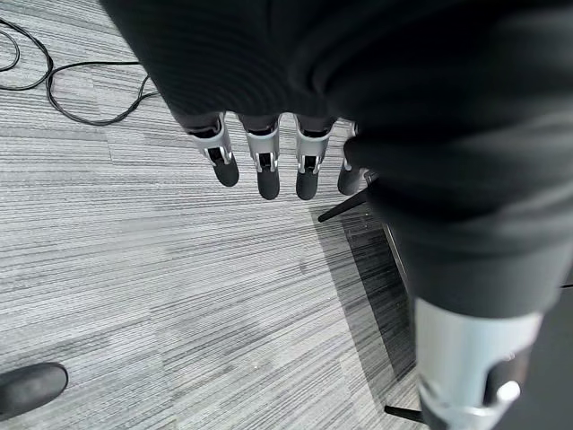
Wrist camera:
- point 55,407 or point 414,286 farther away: point 55,407
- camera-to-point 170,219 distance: 653 millimeters
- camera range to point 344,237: 1001 millimeters
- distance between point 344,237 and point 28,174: 845 millimeters
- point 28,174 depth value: 533 millimeters
